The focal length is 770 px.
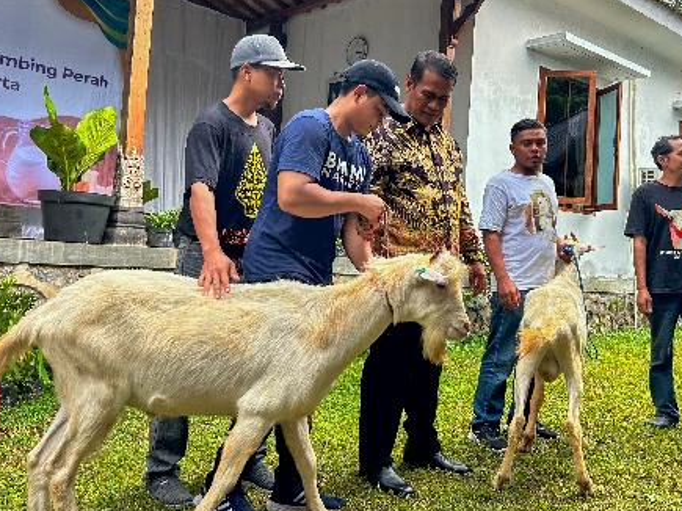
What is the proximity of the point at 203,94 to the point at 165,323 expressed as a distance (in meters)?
9.27

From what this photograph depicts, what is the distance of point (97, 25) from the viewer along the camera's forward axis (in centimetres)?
1029

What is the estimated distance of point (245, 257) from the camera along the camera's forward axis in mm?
3264

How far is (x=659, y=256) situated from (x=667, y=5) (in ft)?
25.4

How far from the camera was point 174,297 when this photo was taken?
2908 millimetres

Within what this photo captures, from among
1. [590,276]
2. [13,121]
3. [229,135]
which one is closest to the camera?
[229,135]

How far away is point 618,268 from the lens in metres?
12.2

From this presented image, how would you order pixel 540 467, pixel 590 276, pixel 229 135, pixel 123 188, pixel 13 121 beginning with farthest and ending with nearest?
pixel 590 276
pixel 13 121
pixel 123 188
pixel 540 467
pixel 229 135

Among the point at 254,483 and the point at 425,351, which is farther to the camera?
the point at 254,483

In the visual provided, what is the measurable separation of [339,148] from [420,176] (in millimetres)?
794

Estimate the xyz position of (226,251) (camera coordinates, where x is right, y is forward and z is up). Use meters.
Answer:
(-0.53, 3.56, 0.02)

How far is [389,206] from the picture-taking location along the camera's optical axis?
3.87 m

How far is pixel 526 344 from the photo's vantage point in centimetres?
395

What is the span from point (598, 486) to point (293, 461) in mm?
1651

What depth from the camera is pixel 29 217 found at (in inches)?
388

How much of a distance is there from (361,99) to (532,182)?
1891 mm

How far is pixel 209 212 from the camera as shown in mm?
3137

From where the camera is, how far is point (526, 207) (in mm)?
4633

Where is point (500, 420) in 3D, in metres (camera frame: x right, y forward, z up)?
(1.06, 5.02, -1.09)

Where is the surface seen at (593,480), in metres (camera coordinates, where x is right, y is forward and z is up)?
(1.33, 3.97, -1.18)

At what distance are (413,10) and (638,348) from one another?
17.2ft

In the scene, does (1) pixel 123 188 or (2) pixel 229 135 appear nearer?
(2) pixel 229 135
